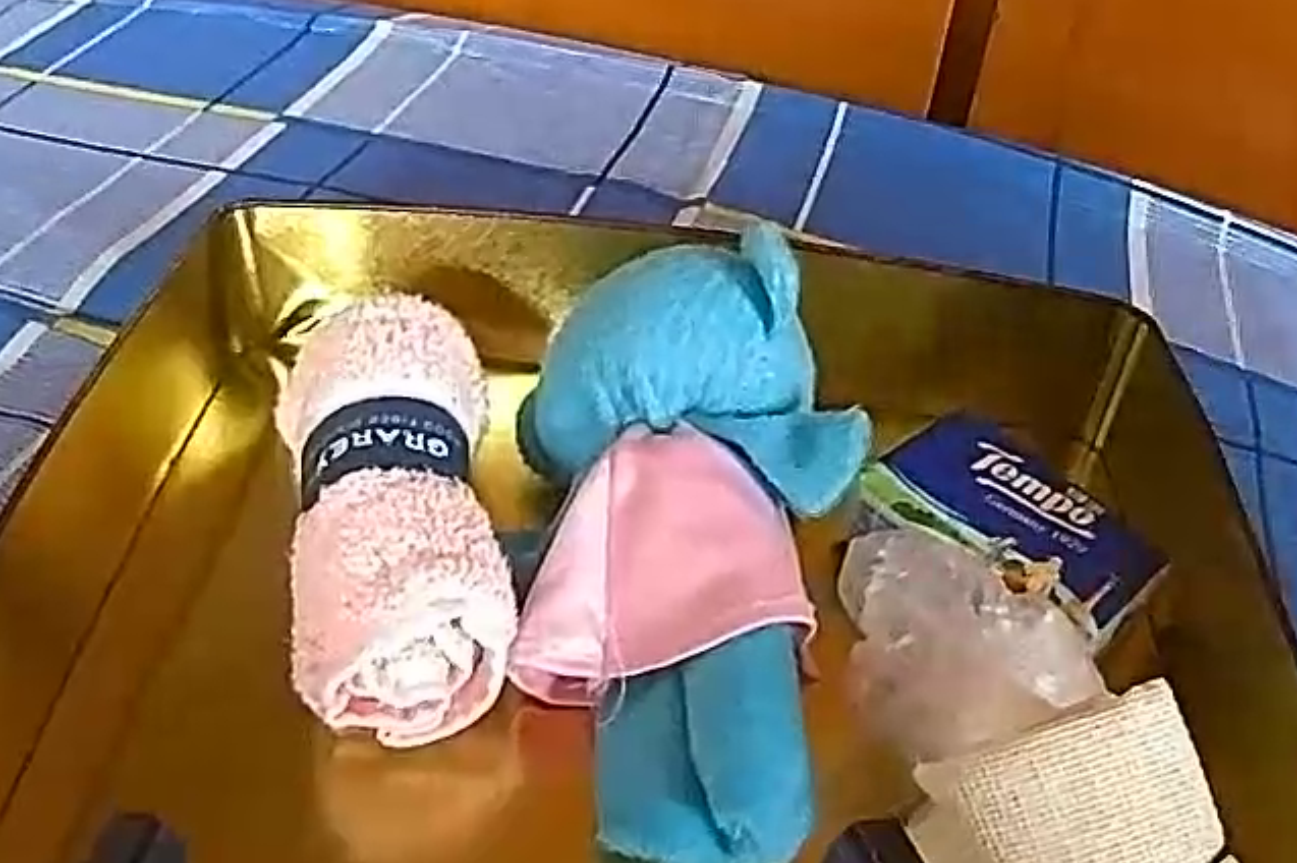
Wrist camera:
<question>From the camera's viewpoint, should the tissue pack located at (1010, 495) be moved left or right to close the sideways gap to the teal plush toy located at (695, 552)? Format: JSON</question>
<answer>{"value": "left"}</answer>
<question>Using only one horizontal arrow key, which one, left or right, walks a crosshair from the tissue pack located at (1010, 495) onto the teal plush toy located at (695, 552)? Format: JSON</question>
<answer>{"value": "left"}</answer>
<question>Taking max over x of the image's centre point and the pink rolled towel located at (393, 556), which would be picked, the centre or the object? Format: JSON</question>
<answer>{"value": "the centre"}</answer>
